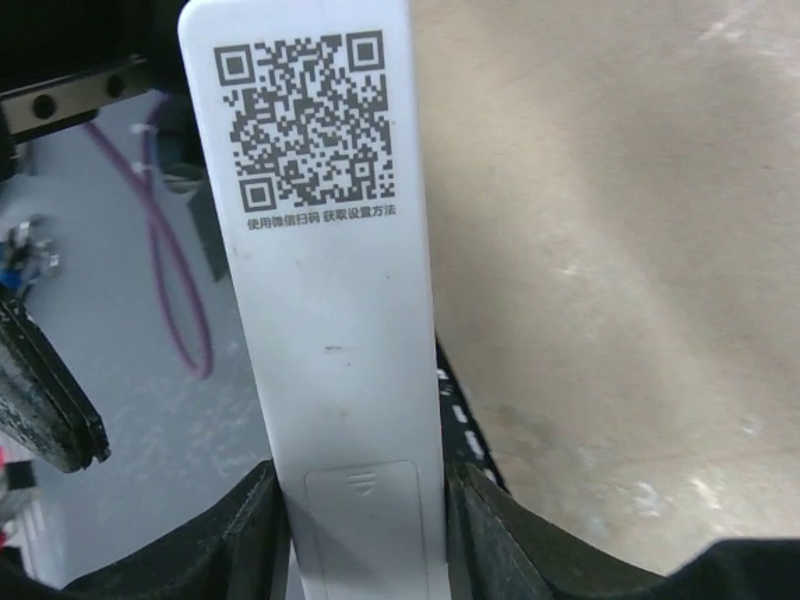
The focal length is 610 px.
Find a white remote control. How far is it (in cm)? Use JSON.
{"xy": [299, 63], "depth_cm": 8.8}
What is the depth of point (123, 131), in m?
0.472
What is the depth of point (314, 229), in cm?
10.1
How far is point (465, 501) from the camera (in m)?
0.105
